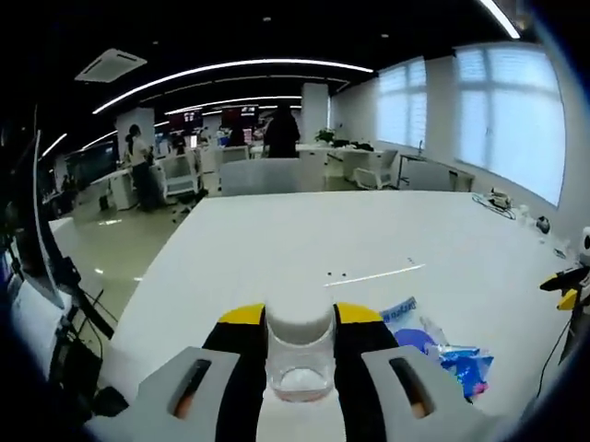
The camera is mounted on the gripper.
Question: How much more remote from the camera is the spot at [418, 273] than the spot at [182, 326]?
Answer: 0.13 m

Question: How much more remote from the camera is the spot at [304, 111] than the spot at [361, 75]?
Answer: 1.21 m

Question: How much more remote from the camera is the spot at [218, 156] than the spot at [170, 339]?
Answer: 2.05 m

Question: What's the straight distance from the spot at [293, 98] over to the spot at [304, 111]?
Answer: 0.58 m

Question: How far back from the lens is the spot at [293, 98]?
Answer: 4.97 m

